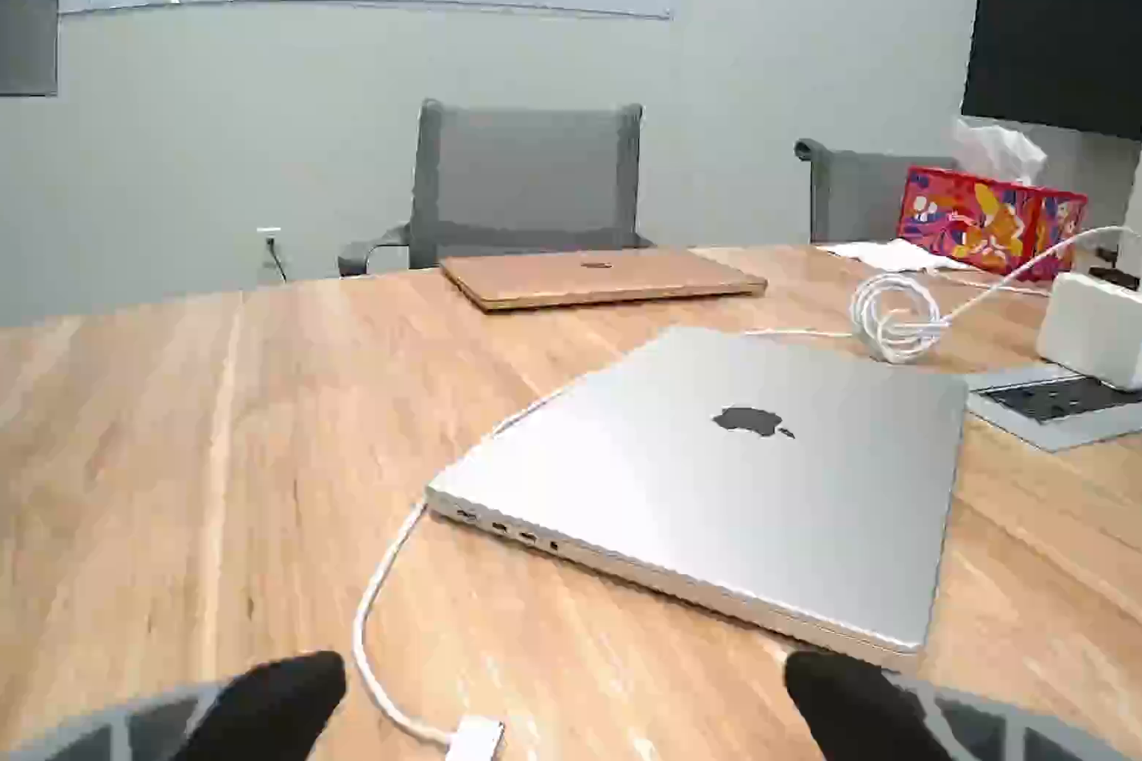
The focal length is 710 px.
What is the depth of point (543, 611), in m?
0.28
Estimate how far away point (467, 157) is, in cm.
140.9
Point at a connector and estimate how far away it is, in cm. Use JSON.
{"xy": [480, 735], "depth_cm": 21.6}
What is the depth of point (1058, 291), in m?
0.56
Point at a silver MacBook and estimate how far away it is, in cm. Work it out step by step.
Position in the image: (768, 482)
Edge pixels: (512, 426), (945, 526)
Apparent span = √((945 - 512)² + (526 - 426)²) = 444 px
Real span ≈ 21.8 cm
Distance = focal length · real span / apparent span = 710 · 21.8 / 444 = 34.9 cm
